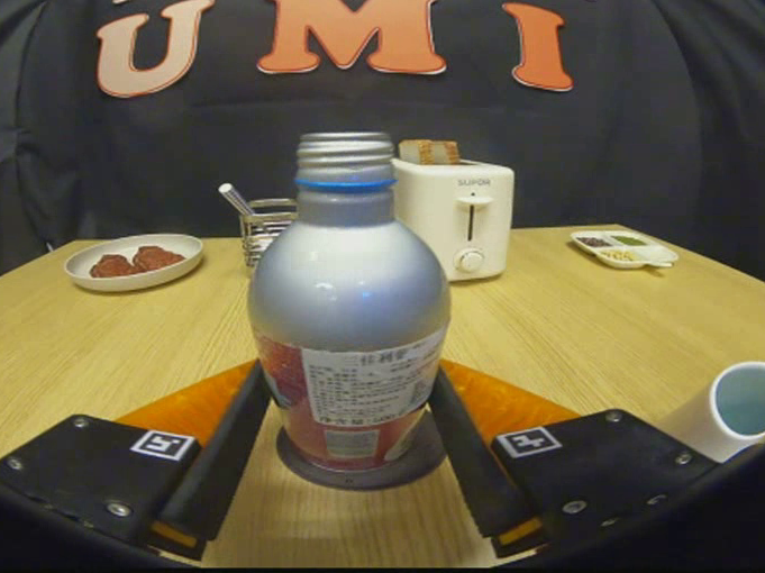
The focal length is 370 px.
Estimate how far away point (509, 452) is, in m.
0.065
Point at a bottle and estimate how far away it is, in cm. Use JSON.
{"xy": [349, 299], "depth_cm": 9.1}
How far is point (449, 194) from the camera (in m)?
0.360
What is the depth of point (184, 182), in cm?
69.5
